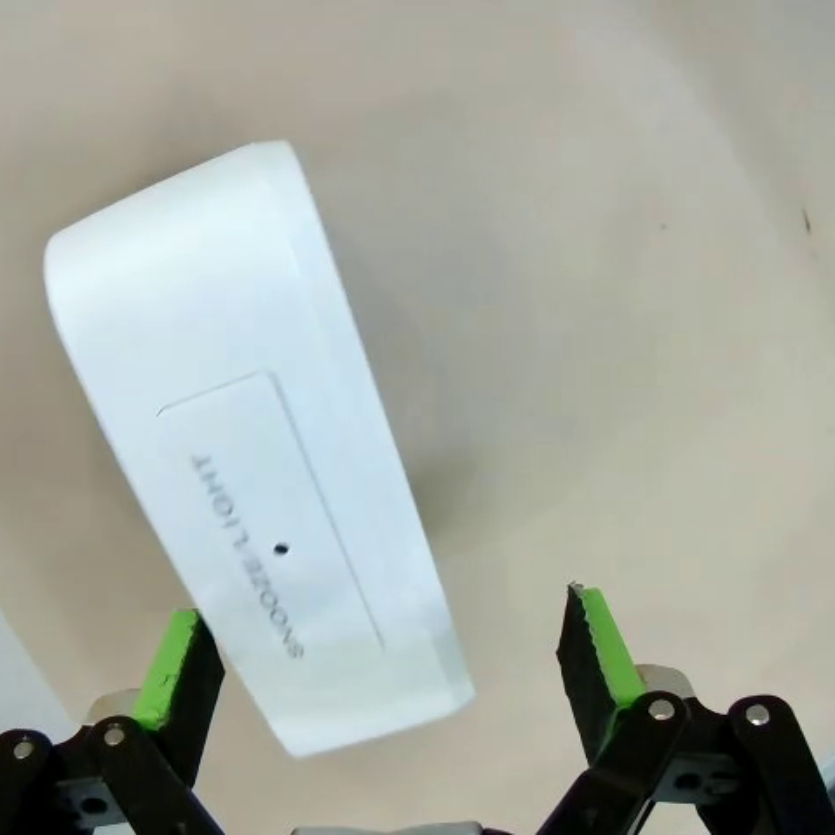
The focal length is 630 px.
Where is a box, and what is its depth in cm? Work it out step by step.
Position in the image: (225, 384)
Opposite edges: (140, 503), (385, 418)
Apparent size = √((385 - 140)² + (503 - 418)²) = 259 px
True size ≈ 4.6 cm
Distance from the camera = focal length · true size / apparent size = 630 · 4.6 / 259 = 11.2 cm
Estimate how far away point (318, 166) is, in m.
0.16
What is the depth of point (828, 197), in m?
0.19
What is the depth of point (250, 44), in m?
0.15
